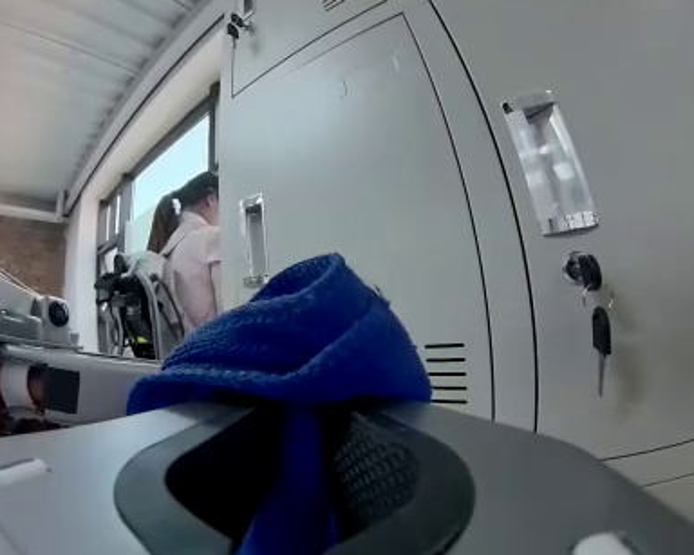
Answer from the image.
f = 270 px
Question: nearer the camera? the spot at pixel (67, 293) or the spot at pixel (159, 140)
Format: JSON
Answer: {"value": "spot at pixel (159, 140)"}

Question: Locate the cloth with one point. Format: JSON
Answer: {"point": [290, 346]}

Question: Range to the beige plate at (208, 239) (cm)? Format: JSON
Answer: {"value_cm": null}

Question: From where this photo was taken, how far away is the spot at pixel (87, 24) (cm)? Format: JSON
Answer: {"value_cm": 80.1}

